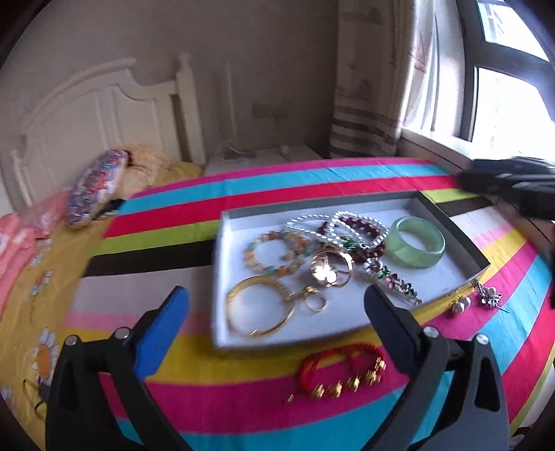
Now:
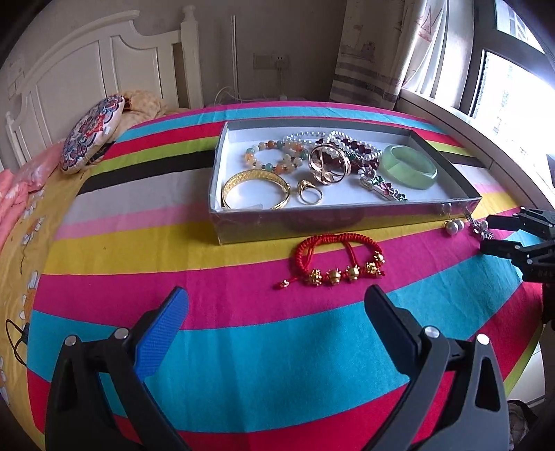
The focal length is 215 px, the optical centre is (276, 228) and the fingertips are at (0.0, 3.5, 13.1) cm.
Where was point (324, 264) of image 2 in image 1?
[326, 377]
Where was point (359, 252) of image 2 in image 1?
[361, 361]
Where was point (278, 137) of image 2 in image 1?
[280, 221]
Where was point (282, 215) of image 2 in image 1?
[284, 344]
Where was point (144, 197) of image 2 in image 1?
[150, 296]
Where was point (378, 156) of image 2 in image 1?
[384, 239]
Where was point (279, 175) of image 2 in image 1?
[281, 279]
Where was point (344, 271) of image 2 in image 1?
[345, 382]
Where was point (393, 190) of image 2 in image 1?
[399, 281]
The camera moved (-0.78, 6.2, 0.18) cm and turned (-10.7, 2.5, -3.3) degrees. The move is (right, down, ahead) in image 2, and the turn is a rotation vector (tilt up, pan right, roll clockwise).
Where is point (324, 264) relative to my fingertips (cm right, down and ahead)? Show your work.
In image 1: (326, 377)
Lens distortion: too large to triangulate
Depth ≈ 14.7 cm
Right of the camera = (x − centre x) × depth / focal length = (324 − 276) × 14.7 / 215 = 3.3 cm
Down from the camera = (y − centre y) × depth / focal length = (264 − 228) × 14.7 / 215 = 2.5 cm
From the fingertips = (right, down, depth) − fingertips = (3.3, 2.5, 14.7) − (0.0, 3.5, 13.1) = (3.3, -1.0, 1.6) cm
Would closing now pinch that exact spot? no
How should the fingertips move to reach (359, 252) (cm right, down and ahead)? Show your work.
In image 1: (361, 361)
Lens distortion: too large to triangulate
Depth ≈ 15.4 cm
Right of the camera ≈ 6.3 cm
Down from the camera ≈ 1.8 cm
From the fingertips = (right, down, depth) − fingertips = (6.3, 1.8, 15.4) − (0.0, 3.5, 13.1) = (6.3, -1.7, 2.3) cm
Would closing now pinch that exact spot? no
